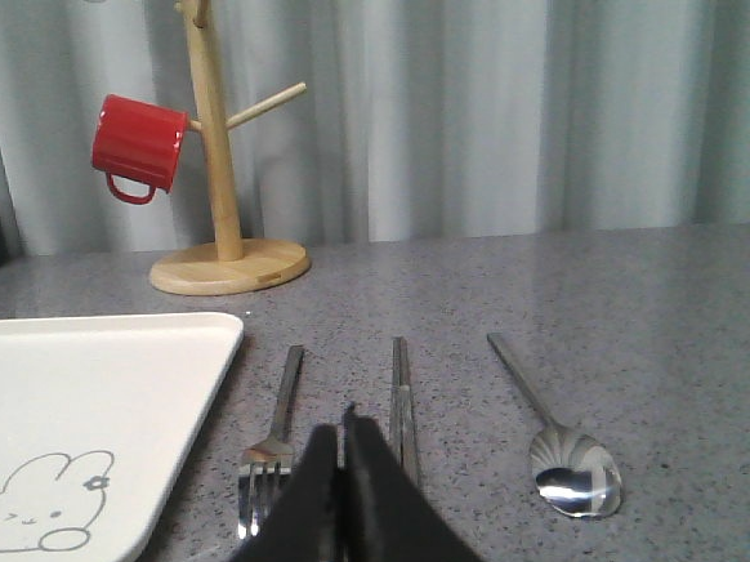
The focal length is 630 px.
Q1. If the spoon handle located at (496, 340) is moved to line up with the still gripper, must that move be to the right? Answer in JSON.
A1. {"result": false}

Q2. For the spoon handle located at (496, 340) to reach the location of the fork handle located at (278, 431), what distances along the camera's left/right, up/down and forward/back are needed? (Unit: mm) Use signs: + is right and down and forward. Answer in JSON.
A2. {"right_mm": -135, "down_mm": 41, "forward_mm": -86}

